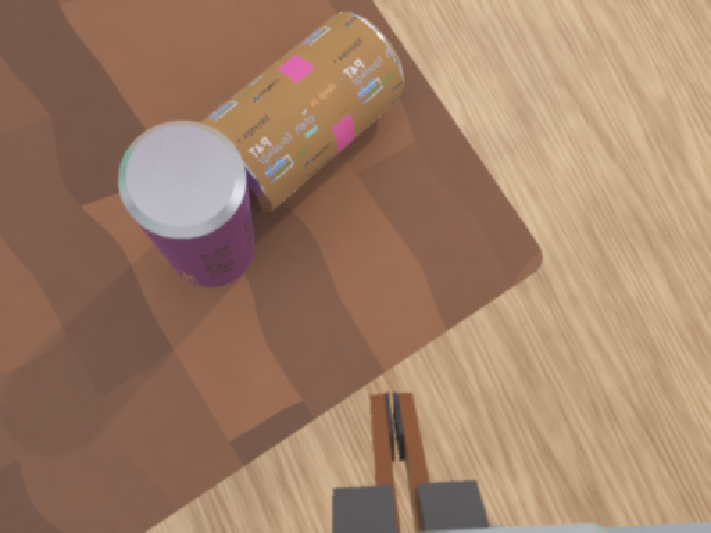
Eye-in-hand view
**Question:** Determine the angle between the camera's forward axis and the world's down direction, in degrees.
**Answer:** 14 degrees

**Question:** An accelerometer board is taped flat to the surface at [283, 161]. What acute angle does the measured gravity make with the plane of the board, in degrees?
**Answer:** 47 degrees

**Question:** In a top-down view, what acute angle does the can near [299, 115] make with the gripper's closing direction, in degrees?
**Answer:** 42 degrees

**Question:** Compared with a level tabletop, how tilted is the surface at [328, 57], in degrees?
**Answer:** 9 degrees

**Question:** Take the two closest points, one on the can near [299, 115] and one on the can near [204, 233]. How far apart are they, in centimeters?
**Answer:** 0.7 cm

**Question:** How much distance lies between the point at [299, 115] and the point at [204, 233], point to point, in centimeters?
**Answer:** 11.6 cm

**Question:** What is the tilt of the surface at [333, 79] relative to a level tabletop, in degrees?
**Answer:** 12 degrees

